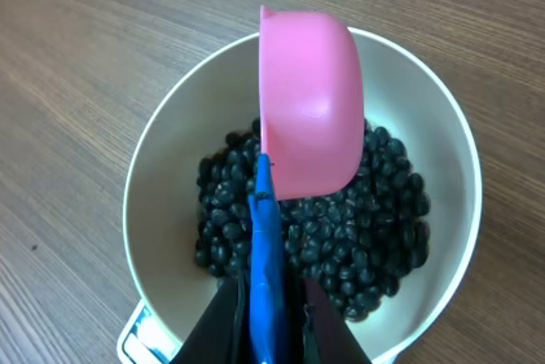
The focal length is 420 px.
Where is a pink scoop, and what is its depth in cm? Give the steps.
Location: (308, 56)
Edge pixels: (311, 12), (311, 196)
Span in pixels = 196 - 12 = 184 px
Physical span ≈ 6.6 cm
Depth = focal length × physical span / span in pixels = 420 × 6.6 / 184 = 15.1 cm
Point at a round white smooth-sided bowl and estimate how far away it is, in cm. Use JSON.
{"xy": [207, 108], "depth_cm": 24.7}
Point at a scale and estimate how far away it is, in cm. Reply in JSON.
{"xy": [146, 347], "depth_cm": 27.4}
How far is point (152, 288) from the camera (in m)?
0.199
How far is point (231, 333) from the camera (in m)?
0.067
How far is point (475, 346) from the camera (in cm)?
23.0
